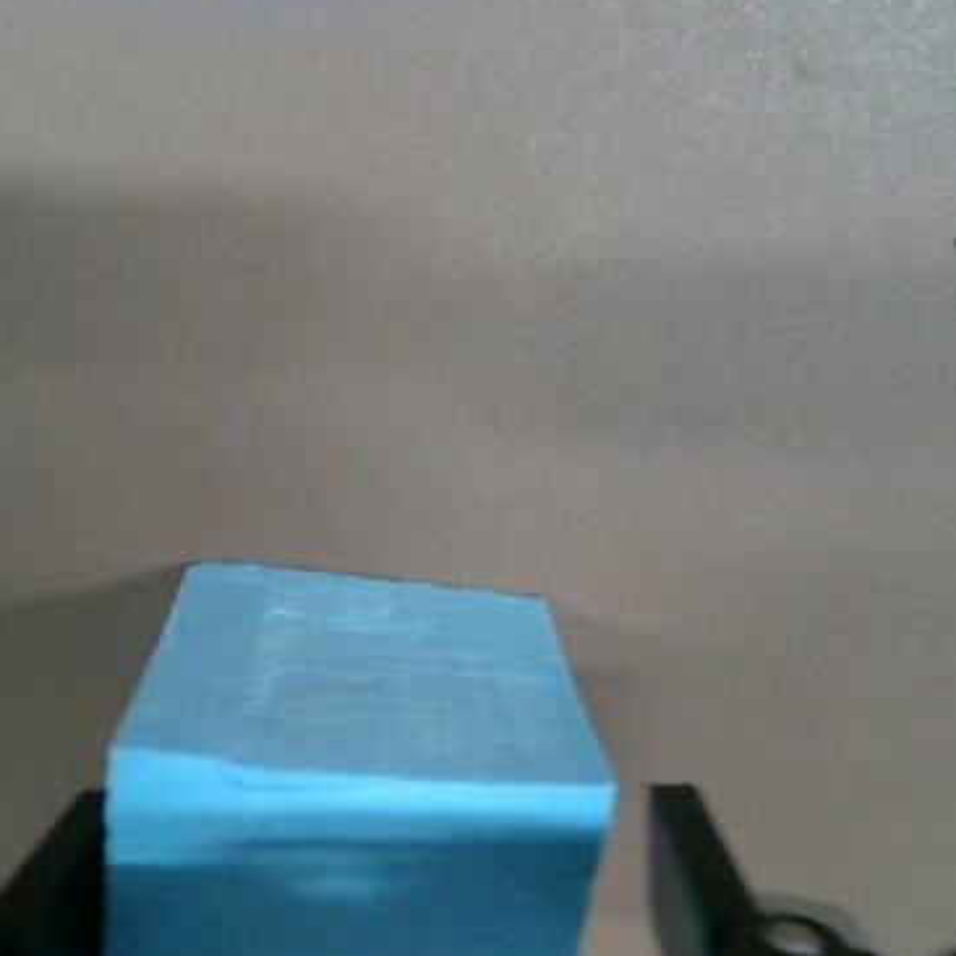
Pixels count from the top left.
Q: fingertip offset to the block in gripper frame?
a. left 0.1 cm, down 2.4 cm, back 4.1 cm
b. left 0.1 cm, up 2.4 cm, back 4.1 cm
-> b
